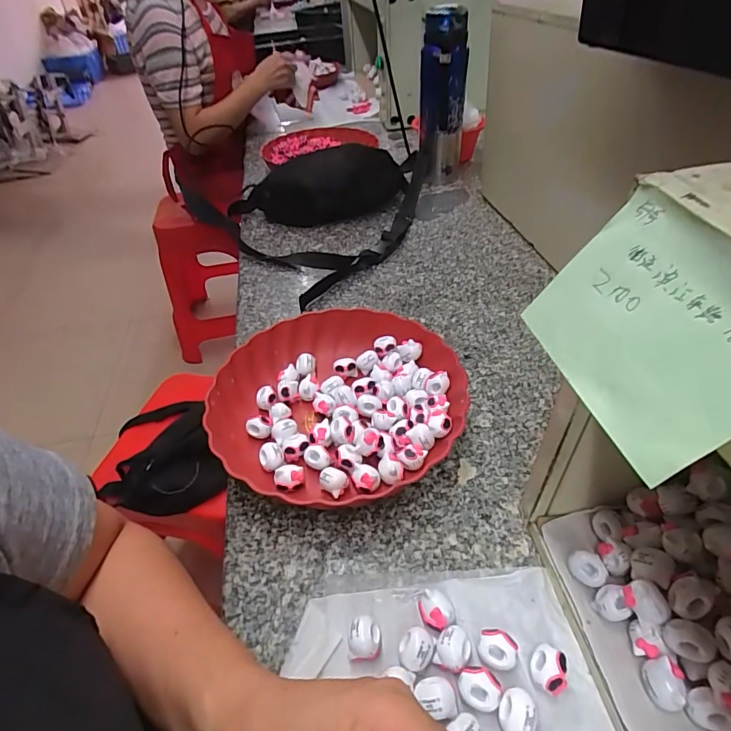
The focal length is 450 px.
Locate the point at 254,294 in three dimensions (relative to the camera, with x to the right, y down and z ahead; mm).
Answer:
(-162, -104, 663)

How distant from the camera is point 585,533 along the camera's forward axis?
0.344 m

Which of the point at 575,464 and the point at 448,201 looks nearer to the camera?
the point at 575,464

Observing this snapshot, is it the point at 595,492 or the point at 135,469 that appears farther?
the point at 135,469

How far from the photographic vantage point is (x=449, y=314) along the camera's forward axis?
588 millimetres

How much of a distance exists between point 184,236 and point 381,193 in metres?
0.997

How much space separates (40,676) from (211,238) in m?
1.532

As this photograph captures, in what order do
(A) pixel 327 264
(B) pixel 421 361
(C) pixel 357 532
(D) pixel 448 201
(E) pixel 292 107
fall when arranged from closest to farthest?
1. (C) pixel 357 532
2. (B) pixel 421 361
3. (A) pixel 327 264
4. (D) pixel 448 201
5. (E) pixel 292 107

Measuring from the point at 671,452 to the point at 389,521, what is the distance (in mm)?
265

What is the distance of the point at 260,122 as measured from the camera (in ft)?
4.853

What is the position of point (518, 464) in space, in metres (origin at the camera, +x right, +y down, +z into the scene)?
(0.140, 0.091, 0.415)

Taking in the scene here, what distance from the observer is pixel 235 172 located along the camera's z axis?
1.289 meters

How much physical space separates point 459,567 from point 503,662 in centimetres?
7.2

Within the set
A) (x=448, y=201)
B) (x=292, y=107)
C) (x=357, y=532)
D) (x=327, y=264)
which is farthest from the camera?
(x=292, y=107)

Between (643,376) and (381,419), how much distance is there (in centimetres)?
28.5

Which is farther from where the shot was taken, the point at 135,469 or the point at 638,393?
the point at 135,469

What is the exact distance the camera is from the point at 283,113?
1.325 meters

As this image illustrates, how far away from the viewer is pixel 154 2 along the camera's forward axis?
40.56 inches

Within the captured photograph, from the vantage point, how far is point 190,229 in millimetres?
1552

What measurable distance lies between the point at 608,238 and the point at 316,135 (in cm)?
105.3

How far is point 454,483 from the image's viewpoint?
15.95 inches

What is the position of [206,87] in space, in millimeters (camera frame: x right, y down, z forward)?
(-424, -740, 1205)

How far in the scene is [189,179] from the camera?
1.365m
